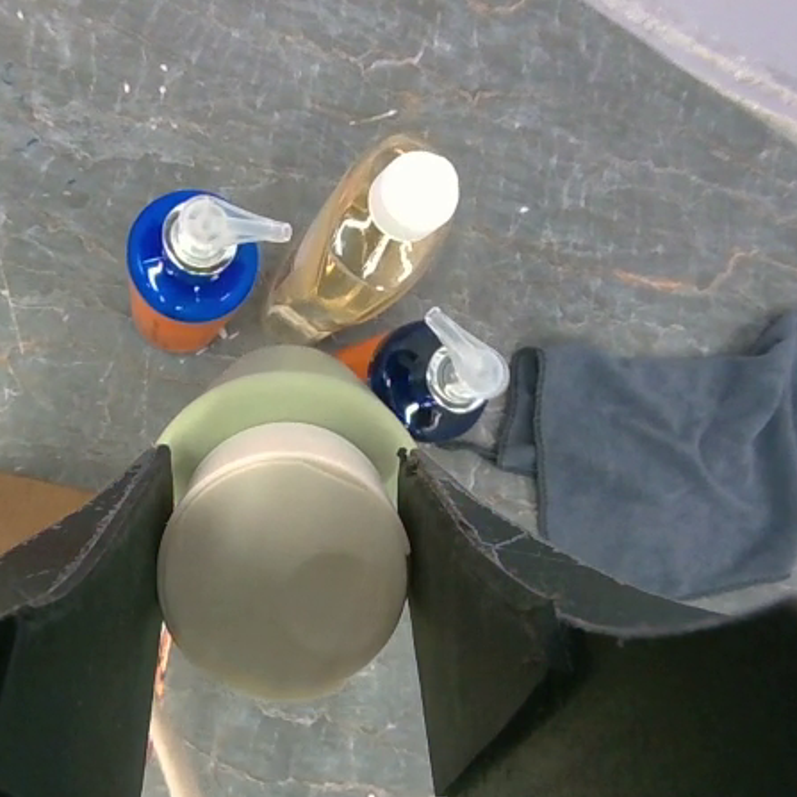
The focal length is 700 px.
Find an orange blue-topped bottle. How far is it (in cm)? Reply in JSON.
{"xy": [191, 248], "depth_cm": 25.1}
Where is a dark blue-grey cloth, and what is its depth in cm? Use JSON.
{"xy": [685, 471], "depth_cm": 47.1}
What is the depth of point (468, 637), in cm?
8.4
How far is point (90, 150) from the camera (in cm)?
41.2
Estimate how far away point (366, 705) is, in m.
0.431
